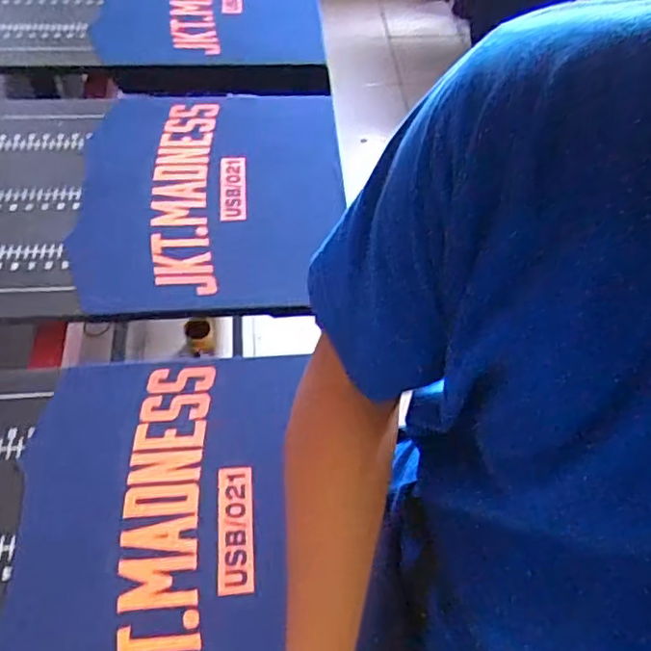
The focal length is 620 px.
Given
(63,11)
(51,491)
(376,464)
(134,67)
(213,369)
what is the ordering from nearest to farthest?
(376,464)
(51,491)
(213,369)
(134,67)
(63,11)

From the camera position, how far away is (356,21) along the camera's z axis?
7.982ft

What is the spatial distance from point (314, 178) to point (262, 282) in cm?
20.2

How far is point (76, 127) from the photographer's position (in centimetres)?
91.8

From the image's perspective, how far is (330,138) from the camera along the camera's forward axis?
37.81 inches

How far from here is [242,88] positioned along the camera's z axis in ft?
3.553

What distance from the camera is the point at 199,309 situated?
0.755 meters

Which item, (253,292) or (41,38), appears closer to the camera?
(253,292)

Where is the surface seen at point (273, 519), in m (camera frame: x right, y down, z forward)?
(-0.052, 0.193, 0.615)

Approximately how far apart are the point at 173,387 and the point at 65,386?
118 mm

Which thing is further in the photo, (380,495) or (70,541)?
(70,541)

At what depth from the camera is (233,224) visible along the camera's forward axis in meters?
0.836

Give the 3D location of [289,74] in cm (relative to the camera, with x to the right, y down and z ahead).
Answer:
(-6.1, -42.3, 104.3)

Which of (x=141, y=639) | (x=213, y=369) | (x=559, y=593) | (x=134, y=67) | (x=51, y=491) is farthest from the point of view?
(x=134, y=67)

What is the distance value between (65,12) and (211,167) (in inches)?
19.36

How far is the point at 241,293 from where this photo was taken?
30.16 inches

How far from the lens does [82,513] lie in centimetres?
60.8

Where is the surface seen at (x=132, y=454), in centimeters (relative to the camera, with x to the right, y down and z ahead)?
(-20.2, 13.4, 64.5)

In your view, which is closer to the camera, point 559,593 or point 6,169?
point 559,593

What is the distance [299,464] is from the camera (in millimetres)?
433

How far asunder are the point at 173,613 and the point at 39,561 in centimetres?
13.7

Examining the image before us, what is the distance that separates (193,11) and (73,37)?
8.60 inches

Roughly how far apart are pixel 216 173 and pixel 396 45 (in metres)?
2.062
